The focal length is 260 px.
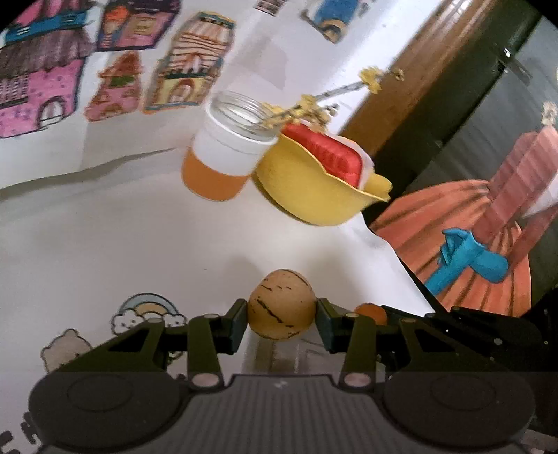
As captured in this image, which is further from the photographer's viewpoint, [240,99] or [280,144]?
[280,144]

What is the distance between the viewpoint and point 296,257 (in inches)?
12.14

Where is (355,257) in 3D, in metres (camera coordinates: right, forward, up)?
(0.114, 0.386, -0.022)

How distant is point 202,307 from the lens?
0.199 meters

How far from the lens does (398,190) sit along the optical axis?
64.6 centimetres

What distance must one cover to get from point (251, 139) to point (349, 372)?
0.224 meters

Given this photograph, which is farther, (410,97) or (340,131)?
(340,131)

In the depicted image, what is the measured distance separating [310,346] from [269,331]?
0.327 feet

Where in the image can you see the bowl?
[314, 188]

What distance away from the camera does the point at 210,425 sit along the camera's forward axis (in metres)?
0.041

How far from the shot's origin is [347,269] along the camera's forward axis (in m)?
0.352

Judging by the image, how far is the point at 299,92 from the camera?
1.212ft

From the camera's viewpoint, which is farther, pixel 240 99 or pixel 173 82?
pixel 240 99

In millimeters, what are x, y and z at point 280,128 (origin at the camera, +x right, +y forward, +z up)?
(-1, 266, 126)

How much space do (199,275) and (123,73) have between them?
0.181m

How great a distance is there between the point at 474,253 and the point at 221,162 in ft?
2.334

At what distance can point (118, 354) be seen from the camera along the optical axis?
63 millimetres

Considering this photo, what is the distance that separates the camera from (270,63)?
0.869 ft

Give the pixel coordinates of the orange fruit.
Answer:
(370, 310)
